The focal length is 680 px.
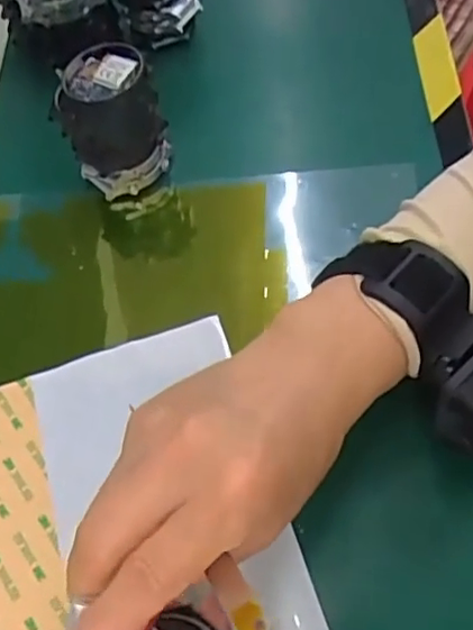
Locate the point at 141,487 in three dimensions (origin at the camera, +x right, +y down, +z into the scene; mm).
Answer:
(-30, 54, 210)

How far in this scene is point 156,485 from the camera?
20.8 cm

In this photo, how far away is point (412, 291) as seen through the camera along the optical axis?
0.268 meters

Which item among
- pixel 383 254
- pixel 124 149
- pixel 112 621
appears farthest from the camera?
pixel 124 149

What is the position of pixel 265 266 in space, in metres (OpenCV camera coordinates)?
(0.015, -0.025, 0.366)

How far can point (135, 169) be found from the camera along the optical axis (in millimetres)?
390

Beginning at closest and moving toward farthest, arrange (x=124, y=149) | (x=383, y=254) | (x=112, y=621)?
(x=112, y=621)
(x=383, y=254)
(x=124, y=149)

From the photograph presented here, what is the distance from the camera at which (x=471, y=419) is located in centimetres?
25.8

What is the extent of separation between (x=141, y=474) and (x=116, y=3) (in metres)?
0.357

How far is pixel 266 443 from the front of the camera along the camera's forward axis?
0.217 metres

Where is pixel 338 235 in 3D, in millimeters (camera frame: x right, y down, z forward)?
(55, -43, 373)

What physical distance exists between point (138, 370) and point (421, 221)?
153 millimetres

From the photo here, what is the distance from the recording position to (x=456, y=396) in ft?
0.847

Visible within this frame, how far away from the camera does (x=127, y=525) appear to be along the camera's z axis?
0.208m

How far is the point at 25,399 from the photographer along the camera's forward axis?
340 mm

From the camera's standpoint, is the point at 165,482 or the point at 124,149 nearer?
the point at 165,482

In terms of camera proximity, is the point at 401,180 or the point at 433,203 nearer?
the point at 433,203

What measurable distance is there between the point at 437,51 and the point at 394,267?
243mm

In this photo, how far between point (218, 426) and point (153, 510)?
0.108 feet

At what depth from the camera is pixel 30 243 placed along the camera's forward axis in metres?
0.394

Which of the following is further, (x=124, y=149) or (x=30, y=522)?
(x=124, y=149)

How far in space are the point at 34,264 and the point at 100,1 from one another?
170 millimetres

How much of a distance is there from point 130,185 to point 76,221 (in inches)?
1.54
